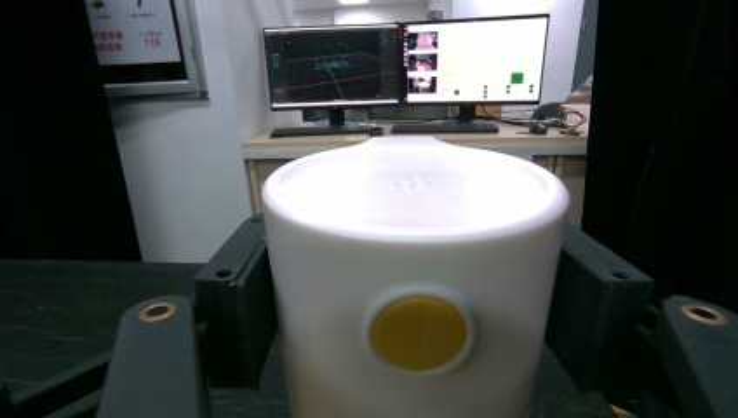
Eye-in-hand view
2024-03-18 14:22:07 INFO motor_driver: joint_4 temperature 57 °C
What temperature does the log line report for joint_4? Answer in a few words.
57 °C

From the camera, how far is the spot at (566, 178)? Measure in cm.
Roughly 138cm from the viewpoint.

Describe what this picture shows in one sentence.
A white, rounded object with a yellow circle on its front sits between two dark gripper jaws, with a desk holding two monitors and keyboards in the background.

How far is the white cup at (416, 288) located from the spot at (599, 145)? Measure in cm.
About 128cm apart.

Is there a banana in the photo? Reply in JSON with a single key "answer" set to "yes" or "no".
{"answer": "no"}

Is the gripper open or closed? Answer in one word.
Open

